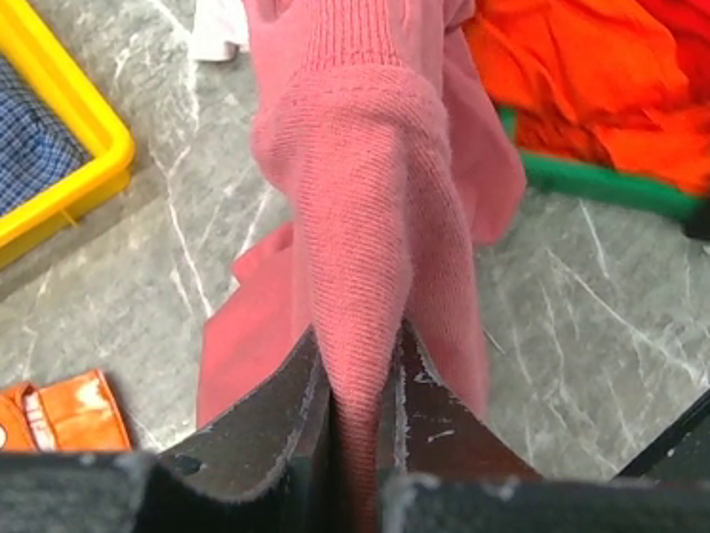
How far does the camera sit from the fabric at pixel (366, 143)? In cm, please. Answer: 10.8 centimetres
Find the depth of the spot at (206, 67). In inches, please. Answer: 22.6 inches
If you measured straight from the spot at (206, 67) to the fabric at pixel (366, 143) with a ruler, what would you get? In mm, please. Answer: 500 millimetres
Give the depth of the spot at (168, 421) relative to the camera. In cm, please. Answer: 49.5 centimetres
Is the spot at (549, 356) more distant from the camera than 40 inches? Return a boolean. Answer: false
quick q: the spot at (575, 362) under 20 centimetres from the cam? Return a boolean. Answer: false
